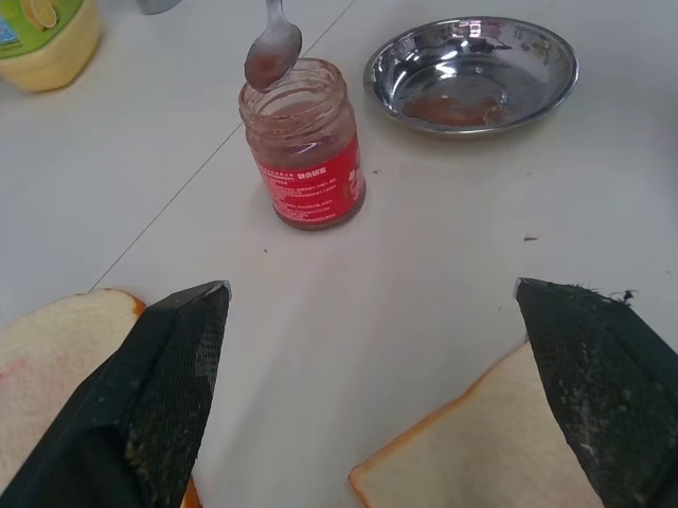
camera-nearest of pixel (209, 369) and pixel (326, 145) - Pixel (209, 369)
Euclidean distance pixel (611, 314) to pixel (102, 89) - 0.47 m
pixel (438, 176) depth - 0.26 m
